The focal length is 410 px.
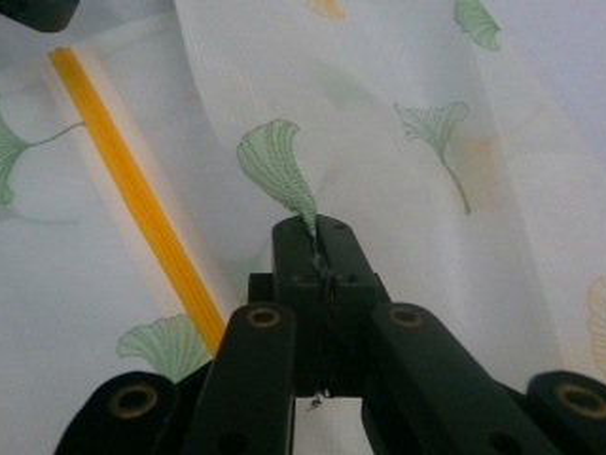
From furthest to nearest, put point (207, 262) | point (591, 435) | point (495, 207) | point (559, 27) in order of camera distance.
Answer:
point (559, 27) → point (495, 207) → point (207, 262) → point (591, 435)

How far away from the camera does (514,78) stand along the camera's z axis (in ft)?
0.776

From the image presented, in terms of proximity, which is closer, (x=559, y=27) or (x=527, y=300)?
(x=527, y=300)

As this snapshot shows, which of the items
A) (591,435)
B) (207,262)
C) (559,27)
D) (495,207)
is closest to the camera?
(591,435)

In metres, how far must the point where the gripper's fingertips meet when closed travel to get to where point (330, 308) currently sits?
0.030

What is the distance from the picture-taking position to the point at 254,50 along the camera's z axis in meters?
0.212

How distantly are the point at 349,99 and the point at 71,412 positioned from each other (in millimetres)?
185

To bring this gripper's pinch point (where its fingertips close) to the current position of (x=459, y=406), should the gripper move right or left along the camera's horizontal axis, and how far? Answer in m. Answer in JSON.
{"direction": "right", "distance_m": 0.020}

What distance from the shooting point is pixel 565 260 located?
0.192 meters

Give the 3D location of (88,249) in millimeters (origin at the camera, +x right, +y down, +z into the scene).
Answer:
(-92, 9, 169)

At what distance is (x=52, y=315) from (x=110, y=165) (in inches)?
2.78

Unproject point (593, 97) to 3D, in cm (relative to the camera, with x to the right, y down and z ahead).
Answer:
(16.0, -7.2, 23.8)

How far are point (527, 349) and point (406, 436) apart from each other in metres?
0.136

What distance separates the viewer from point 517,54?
24.5 cm

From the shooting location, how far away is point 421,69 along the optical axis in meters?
0.231

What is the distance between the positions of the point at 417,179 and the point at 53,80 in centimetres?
18.8

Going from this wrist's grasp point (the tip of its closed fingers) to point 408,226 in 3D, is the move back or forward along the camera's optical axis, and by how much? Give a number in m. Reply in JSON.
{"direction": "forward", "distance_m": 0.079}

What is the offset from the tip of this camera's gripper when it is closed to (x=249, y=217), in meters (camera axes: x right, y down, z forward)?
(-0.025, -0.011, 0.071)

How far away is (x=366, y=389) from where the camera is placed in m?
0.082

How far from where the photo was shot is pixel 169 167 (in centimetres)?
18.9

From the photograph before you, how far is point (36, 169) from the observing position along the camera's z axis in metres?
0.180

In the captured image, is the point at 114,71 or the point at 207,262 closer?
the point at 207,262

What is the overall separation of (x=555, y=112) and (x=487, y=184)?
0.218ft

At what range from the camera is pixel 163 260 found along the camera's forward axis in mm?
171

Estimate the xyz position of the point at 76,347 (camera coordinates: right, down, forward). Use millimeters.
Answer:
(-87, 46, 152)

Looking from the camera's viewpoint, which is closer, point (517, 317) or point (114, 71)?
point (517, 317)

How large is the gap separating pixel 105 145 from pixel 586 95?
10.13 inches
